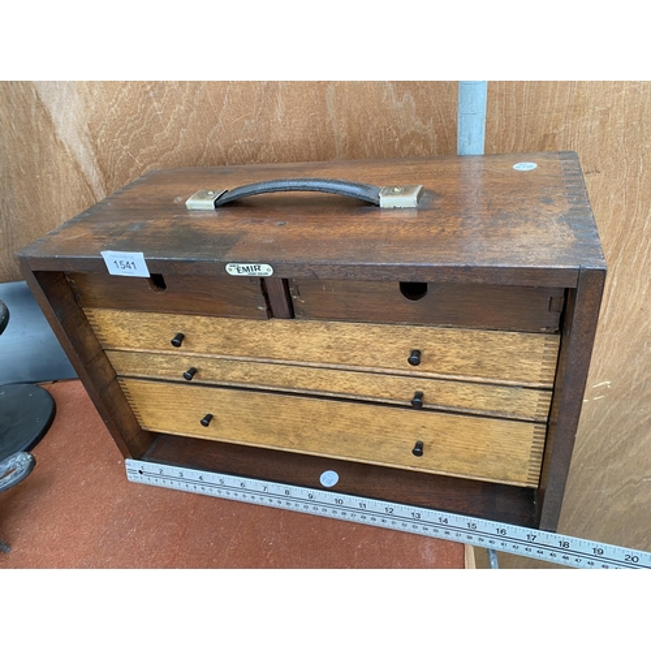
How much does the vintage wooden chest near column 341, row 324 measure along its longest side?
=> 469 millimetres.
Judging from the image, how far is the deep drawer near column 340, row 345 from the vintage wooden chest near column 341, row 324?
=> 22 millimetres.
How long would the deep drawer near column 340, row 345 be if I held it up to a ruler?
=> 384 millimetres.
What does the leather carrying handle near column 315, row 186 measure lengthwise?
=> 195 millimetres.
